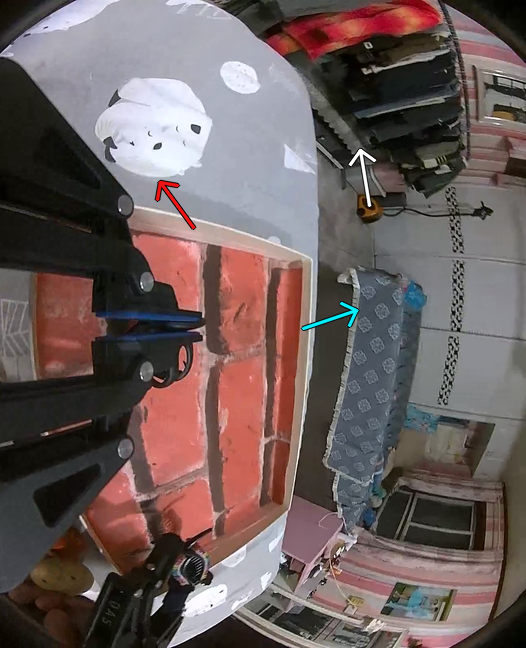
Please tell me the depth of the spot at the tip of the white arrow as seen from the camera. 1.614 m
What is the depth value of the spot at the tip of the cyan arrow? 1.258 m
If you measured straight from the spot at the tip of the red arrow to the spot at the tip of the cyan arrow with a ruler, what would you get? 1.255 m
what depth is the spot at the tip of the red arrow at 0.147 m
